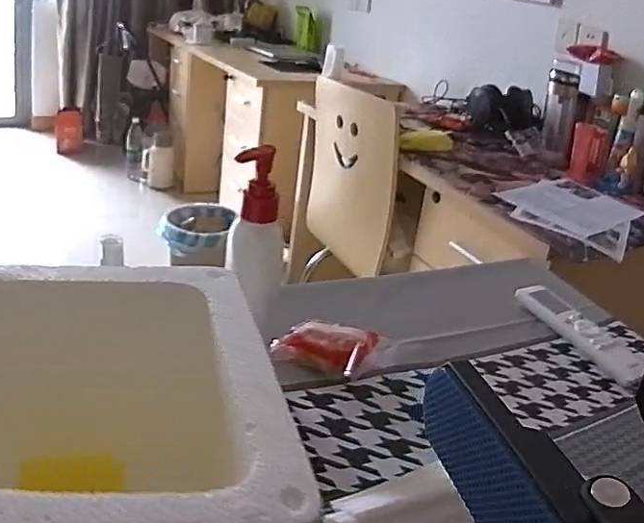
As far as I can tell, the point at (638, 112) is 120 cm from the camera.
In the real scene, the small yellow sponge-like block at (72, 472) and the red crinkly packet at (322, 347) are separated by 25 cm, point to point.
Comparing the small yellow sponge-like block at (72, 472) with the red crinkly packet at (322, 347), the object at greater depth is the red crinkly packet.
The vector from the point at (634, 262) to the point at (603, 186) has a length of 25 cm.
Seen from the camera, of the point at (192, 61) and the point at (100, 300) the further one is the point at (192, 61).
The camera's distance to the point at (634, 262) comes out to 101 cm.
